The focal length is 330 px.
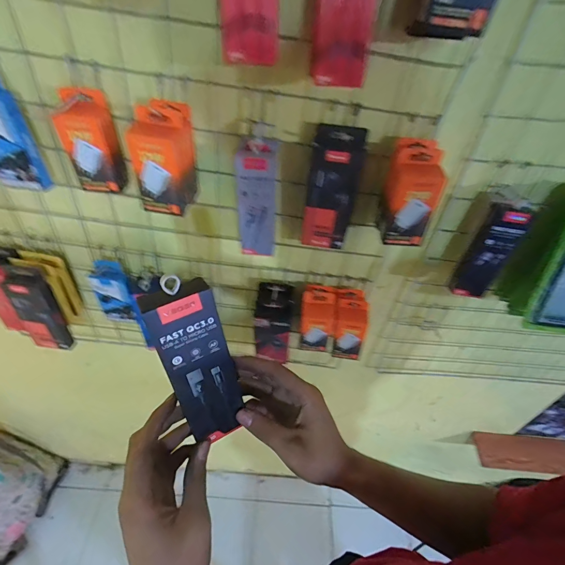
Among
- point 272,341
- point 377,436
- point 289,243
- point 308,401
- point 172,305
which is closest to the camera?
point 172,305

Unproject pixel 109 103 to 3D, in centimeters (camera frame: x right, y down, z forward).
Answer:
(-22.7, -23.6, 43.4)

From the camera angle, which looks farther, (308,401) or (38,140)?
(38,140)

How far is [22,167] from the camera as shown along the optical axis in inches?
18.28

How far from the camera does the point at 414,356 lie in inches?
30.36

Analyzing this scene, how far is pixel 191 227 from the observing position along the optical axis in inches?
22.06

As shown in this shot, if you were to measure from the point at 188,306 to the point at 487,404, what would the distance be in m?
0.986

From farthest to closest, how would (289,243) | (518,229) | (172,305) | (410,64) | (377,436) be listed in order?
(377,436)
(289,243)
(518,229)
(410,64)
(172,305)

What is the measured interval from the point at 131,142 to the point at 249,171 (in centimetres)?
14.0

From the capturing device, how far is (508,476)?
121.6cm

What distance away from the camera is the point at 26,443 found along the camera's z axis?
1.197 metres

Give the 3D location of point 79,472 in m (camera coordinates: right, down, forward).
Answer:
(-0.819, 0.766, 1.330)

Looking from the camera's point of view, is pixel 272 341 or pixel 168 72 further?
pixel 272 341

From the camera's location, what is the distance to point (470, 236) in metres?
0.539

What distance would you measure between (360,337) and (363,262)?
136 mm

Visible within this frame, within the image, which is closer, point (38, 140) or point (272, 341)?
point (38, 140)

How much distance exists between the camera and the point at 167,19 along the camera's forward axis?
370mm

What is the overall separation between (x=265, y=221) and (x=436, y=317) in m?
0.426

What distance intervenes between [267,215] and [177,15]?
245mm

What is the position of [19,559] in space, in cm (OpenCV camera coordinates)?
(-89.5, 94.2, 112.2)

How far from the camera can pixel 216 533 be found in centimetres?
115.0

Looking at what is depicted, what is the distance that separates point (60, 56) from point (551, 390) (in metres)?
1.191

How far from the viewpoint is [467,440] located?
1067mm
